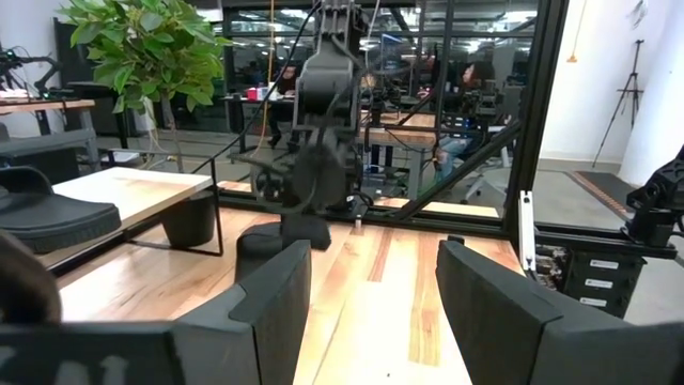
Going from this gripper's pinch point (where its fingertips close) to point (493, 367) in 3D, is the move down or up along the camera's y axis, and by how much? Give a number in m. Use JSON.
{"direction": "down", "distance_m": 0.018}

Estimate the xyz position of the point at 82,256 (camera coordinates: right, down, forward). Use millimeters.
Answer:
(-457, 104, 598)

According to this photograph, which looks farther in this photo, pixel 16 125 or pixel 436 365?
pixel 16 125

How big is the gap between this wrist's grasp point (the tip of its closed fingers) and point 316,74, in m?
0.36

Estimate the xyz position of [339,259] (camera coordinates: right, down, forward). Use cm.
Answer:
(-0.9, 11.4, 62.7)

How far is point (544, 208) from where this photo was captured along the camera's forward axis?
3.23 meters

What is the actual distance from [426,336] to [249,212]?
525mm

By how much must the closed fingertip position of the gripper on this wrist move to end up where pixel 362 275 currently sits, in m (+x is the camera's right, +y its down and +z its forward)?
(0.020, 0.113, 0.468)

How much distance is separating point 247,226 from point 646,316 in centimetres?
224.7

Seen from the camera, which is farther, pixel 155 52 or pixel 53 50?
pixel 53 50

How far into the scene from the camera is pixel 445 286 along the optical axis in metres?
0.10

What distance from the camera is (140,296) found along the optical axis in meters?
0.51

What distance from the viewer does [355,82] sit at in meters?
0.43

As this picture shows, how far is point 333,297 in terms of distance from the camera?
518mm

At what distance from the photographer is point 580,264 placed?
0.68 meters

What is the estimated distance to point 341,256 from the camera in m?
0.64

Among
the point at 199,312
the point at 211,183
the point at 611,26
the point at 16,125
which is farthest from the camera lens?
the point at 611,26

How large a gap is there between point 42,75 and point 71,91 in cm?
28.5

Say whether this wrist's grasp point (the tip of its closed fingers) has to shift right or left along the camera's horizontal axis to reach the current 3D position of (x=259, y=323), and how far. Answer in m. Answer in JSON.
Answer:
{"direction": "left", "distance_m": 0.025}

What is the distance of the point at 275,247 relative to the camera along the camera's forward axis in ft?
1.89

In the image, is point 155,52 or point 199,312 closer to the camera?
point 199,312

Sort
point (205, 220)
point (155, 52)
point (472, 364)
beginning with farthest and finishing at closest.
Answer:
1. point (205, 220)
2. point (155, 52)
3. point (472, 364)

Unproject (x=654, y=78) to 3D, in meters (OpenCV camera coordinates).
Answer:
(3.516, -1.335, 3.885)

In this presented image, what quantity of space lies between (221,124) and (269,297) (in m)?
5.21

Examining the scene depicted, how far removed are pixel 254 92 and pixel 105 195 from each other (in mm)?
4014

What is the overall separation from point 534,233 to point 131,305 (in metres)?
0.72

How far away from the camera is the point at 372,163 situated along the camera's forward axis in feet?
11.09
